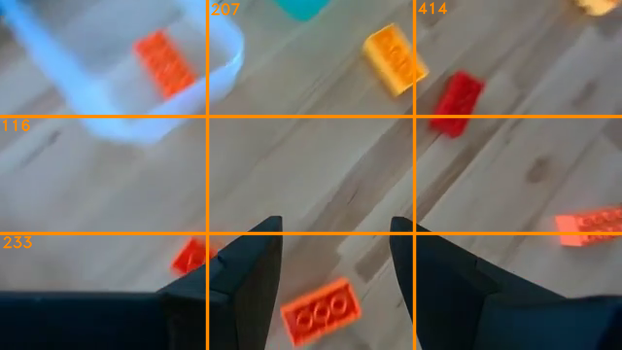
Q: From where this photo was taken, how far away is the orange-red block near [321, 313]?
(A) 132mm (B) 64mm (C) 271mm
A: C
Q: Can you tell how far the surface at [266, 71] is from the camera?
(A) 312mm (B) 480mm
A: A
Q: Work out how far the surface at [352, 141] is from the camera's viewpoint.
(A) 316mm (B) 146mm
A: A
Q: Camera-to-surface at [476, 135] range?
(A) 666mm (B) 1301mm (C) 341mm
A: C
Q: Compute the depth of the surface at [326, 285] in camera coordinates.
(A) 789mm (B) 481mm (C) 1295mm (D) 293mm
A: D
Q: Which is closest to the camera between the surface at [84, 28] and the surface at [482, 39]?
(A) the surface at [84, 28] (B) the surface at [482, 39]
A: A
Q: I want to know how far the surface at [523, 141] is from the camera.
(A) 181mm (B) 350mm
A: B
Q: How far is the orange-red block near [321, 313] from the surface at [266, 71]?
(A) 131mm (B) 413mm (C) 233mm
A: C
